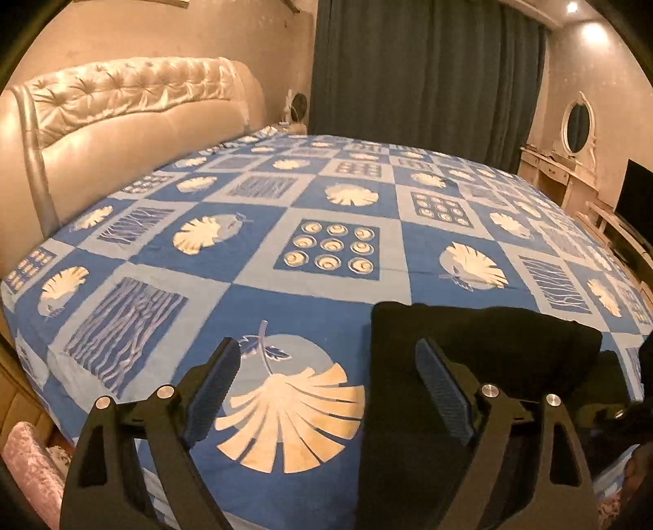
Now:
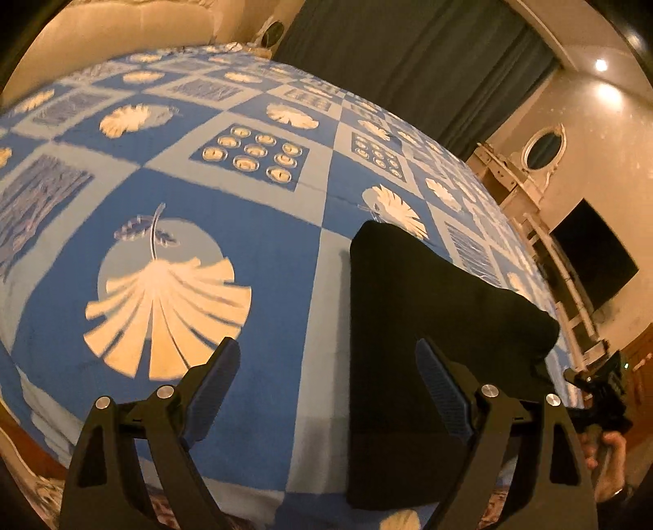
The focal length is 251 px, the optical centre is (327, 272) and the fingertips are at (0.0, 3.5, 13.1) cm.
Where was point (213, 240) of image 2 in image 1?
[321, 349]
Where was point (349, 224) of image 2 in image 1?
[436, 297]
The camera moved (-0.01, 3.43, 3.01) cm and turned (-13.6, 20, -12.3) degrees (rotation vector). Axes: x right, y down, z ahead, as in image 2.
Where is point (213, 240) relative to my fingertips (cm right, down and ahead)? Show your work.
Same point in image 1: (321, 349)
Lens distortion: too large to triangulate
Depth: about 20.1 cm
Right of the camera: about -9.9 cm
Down from the camera: about -2.8 cm
Offset = (right, down, depth) - fingertips = (-9.9, -2.8, 20.1) - (0.0, 3.5, 13.1) = (-9.9, -6.3, 7.0) cm
Between the fingers? no
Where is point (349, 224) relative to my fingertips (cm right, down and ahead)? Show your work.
Same point in image 1: (436, 297)
Lens distortion: too large to triangulate
Depth: about 30.5 cm
Right of the camera = (x - centre x) * depth / focal length = (349 - 327) * 30.5 / 251 = 2.7 cm
Down from the camera = (y - centre y) * depth / focal length = (224 - 272) * 30.5 / 251 = -5.8 cm
Offset = (right, down, depth) - fingertips = (2.7, -5.8, 30.5) - (0.0, 3.5, 13.1) = (2.7, -9.3, 17.4) cm
Between the fingers? no
